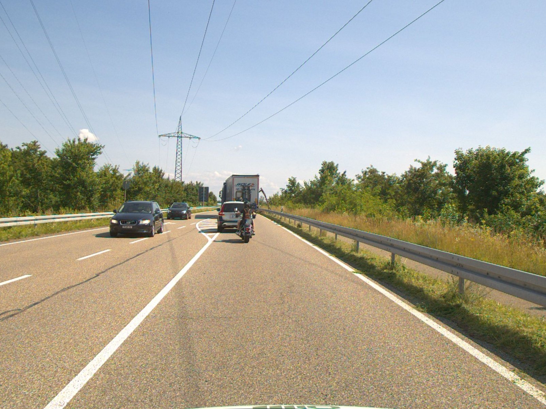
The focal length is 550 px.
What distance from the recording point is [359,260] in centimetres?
1409

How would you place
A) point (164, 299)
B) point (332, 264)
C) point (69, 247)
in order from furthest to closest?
point (69, 247), point (332, 264), point (164, 299)

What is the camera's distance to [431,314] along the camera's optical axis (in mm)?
7539

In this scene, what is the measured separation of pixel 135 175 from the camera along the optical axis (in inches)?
2631

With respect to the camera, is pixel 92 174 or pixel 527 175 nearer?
pixel 527 175

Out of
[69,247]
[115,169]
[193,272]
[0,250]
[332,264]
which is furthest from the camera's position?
[115,169]

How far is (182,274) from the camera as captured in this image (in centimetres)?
1134

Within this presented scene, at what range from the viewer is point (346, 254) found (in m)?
15.7

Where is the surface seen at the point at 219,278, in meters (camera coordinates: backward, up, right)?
(-10.97, -1.41, -1.06)

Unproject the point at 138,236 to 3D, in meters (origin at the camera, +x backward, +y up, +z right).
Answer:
(-23.94, -1.31, -5.86)

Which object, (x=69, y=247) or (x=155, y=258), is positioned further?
(x=69, y=247)

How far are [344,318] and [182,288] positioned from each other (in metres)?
3.44

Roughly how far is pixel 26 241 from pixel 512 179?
27632 millimetres

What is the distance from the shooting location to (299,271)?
12181 millimetres

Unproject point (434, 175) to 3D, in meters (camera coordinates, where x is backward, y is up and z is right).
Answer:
(-49.90, 2.48, 14.62)

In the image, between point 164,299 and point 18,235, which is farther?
point 18,235

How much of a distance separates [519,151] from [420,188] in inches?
504

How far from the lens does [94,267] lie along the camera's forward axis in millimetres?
12467

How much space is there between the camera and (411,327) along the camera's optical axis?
267 inches

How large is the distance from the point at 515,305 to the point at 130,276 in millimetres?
7005

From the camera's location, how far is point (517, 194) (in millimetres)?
32358

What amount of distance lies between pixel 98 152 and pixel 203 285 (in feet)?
120

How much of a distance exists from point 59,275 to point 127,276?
139cm
